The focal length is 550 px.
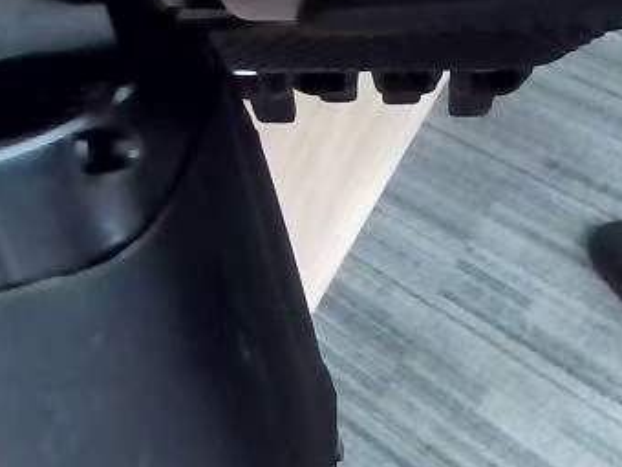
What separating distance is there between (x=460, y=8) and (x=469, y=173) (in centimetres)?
64.3

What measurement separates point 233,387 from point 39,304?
20 mm

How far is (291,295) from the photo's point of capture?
0.070 metres

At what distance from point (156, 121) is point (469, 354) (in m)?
0.631

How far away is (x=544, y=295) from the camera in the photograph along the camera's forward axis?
617 mm

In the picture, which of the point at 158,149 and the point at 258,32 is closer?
the point at 158,149

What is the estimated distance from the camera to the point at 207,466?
0.057 meters

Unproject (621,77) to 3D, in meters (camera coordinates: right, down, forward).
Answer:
(0.362, -0.182, 0.635)

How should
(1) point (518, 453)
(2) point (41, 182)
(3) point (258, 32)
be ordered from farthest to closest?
1. (1) point (518, 453)
2. (3) point (258, 32)
3. (2) point (41, 182)

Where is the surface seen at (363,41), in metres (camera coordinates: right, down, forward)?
(0.007, -0.026, 0.074)

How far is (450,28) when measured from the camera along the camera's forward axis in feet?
0.211

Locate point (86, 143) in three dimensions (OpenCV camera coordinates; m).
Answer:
(-0.018, -0.007, 0.044)

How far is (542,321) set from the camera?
0.612 metres

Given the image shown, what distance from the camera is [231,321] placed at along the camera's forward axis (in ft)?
0.186

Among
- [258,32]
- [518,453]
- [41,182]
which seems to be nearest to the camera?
[41,182]

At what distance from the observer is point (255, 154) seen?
0.206ft

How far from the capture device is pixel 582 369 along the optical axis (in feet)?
1.937

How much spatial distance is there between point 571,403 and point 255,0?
63.6 centimetres

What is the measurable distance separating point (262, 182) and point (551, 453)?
627 mm

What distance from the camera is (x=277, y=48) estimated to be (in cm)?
7.6

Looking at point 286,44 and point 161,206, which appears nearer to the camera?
point 161,206

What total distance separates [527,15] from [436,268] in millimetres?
621
